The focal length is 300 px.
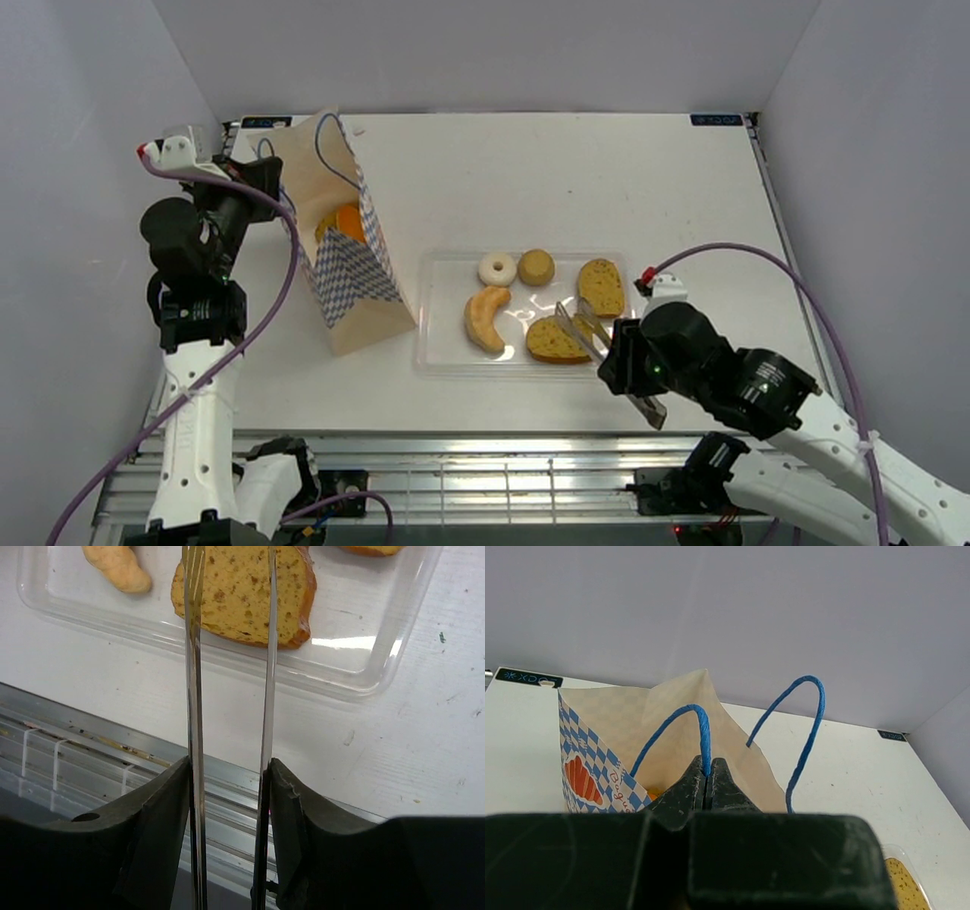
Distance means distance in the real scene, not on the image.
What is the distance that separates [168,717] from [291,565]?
0.582 feet

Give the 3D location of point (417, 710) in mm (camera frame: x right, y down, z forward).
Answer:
(141, -17, 237)

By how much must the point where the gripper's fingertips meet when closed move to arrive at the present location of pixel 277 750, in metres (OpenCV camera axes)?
(0.039, 0.000, 0.127)

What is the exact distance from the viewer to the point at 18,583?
12.97 inches

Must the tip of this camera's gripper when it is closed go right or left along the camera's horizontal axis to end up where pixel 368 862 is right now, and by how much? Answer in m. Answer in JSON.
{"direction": "right", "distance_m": 0.023}

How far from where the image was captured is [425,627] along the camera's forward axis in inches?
8.89

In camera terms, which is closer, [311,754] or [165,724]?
[311,754]

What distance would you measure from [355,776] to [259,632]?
0.484ft

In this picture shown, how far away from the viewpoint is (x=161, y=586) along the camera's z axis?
0.282m

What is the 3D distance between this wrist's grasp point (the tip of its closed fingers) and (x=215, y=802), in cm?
17.0

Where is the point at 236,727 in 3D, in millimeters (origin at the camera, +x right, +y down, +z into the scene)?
(-6, -5, 285)

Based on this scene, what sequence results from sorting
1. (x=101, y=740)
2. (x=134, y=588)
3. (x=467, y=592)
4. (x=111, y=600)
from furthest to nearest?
1. (x=101, y=740)
2. (x=111, y=600)
3. (x=134, y=588)
4. (x=467, y=592)

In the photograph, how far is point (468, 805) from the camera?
238 millimetres

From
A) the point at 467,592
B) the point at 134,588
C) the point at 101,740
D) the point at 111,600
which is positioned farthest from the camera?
the point at 101,740

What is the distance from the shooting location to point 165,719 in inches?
12.03

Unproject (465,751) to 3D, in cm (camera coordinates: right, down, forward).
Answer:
(17.6, 1.5, 23.2)

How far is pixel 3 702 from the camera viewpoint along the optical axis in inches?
14.84

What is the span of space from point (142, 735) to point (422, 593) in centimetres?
28.5

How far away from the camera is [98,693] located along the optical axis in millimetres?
324

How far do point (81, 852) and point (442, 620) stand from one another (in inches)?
10.61

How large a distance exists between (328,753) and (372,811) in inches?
2.53

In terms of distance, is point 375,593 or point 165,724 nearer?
point 375,593

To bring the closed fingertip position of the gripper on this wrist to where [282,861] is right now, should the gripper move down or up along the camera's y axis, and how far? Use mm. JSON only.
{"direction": "down", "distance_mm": 24}

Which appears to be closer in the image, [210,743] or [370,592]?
[370,592]

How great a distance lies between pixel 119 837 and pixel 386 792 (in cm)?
24.6

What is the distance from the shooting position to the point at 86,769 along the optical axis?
35.3 cm

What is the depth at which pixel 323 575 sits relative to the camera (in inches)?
9.43
